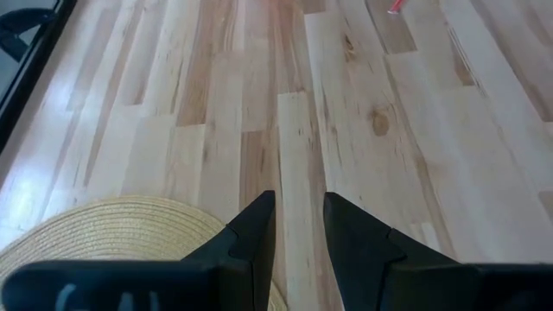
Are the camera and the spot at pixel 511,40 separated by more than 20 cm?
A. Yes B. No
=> A
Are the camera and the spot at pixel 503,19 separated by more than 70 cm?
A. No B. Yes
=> A
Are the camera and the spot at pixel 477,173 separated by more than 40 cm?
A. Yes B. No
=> B
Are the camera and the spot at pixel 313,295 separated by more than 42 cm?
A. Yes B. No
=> B
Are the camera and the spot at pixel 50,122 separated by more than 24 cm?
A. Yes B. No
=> A
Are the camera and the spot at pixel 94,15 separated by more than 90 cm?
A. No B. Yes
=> A
